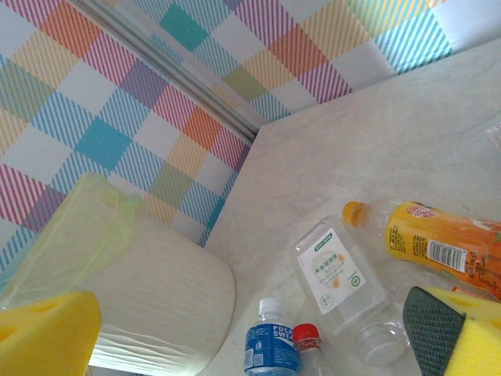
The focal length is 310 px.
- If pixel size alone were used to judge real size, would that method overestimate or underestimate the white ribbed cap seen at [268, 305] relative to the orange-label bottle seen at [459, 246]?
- Underestimate.
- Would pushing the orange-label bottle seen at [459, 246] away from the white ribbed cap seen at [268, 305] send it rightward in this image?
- Yes.
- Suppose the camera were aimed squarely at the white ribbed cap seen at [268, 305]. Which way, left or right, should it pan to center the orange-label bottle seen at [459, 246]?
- Right.
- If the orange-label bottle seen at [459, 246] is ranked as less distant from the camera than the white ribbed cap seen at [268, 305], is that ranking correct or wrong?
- Correct.
